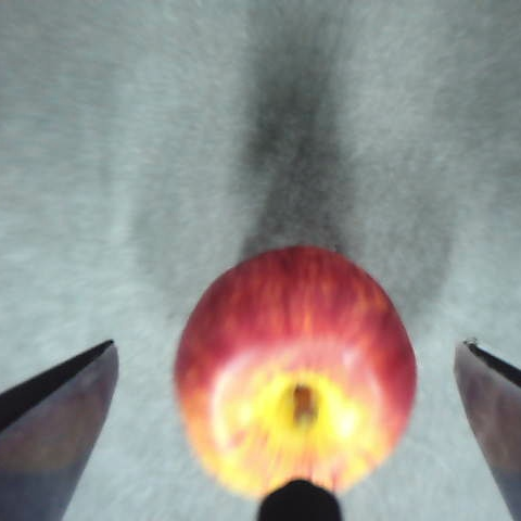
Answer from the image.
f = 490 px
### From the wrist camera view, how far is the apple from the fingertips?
1.2 cm

